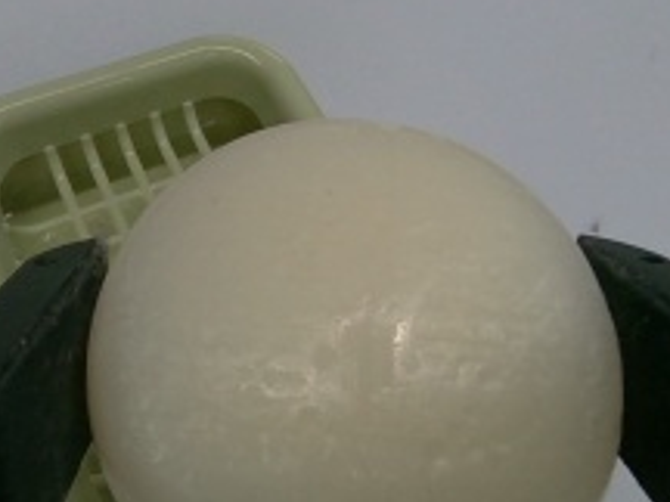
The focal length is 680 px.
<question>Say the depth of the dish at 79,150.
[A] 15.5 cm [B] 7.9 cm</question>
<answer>A</answer>
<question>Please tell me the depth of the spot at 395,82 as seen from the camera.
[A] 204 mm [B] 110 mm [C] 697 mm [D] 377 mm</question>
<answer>A</answer>
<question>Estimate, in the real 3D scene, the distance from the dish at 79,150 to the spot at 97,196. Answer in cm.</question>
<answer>1.2 cm</answer>
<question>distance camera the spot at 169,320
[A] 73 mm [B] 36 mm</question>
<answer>A</answer>
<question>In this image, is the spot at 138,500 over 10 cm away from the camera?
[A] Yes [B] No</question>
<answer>B</answer>
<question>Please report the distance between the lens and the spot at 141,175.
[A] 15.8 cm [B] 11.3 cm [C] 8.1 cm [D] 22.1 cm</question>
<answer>A</answer>
